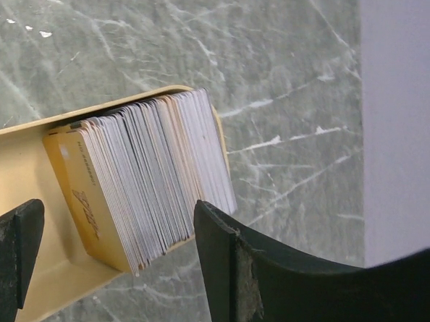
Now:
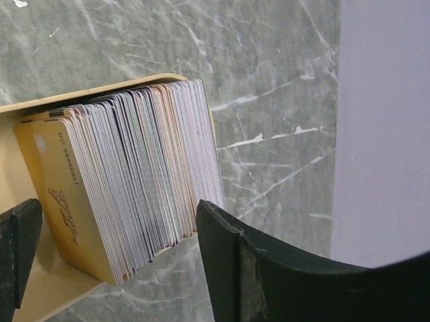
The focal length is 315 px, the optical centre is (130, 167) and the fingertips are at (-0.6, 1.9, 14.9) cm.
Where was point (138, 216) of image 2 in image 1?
[151, 213]
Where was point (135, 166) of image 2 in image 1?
[146, 169]
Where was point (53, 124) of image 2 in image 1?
[73, 134]
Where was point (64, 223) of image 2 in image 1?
[87, 221]
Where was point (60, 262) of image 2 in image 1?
[85, 255]
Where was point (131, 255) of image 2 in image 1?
[145, 248]
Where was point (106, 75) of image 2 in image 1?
[122, 89]
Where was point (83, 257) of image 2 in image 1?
[104, 250]
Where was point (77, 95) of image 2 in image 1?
[93, 109]
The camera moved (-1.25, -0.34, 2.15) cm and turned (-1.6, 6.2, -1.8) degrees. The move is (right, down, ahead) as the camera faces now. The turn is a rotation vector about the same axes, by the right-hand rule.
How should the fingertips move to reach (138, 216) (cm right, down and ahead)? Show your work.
In image 1: (151, 213)
Lens distortion: small
Corrected for the turn = (151, 213) rotated by (1.6, -6.2, 1.8) degrees = (116, 204)
Parallax in x = 116 - 138 = -22 px
Pixels from centre = 116 - 130 = -14 px
Depth = (focal length * move right - pixels from centre * move ahead) / parallax = (315 * (-1.25) - (-14) * 2.15) / (-22) = (-393.75 - (-30.1)) / (-22) = -363.65 / (-22) = 16.5 cm
Right of the camera = (x - centre x) * depth / focal length = (138 - 130) * 16.5 / 315 = 0.4 cm
Down from the camera = (y - centre y) * depth / focal length = (216 - 167) * 16.5 / 315 = 2.6 cm
From the fingertips = (right, down, depth) - fingertips = (0.4, 2.6, 16.5) - (-0.6, 1.9, 14.9) = (1.0, 0.7, 1.6) cm
Between the fingers? maybe
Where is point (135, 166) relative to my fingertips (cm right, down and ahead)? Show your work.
In image 1: (146, 169)
Lens distortion: small
Corrected for the turn = (146, 169) rotated by (1.6, -6.2, 1.8) degrees = (112, 160)
Parallax in x = 112 - 135 = -23 px
Pixels from centre = 112 - 130 = -18 px
Depth = (focal length * move right - pixels from centre * move ahead) / parallax = (315 * (-1.25) - (-18) * 2.15) / (-23) = (-393.75 - (-38.7)) / (-23) = -355.05 / (-23) = 15.4 cm
Right of the camera = (x - centre x) * depth / focal length = (135 - 130) * 15.4 / 315 = 0.2 cm
Down from the camera = (y - centre y) * depth / focal length = (166 - 167) * 15.4 / 315 = 0.0 cm
From the fingertips = (right, down, depth) - fingertips = (0.2, 0.0, 15.4) - (-0.6, 1.9, 14.9) = (0.8, -1.9, 0.5) cm
Between the fingers? no
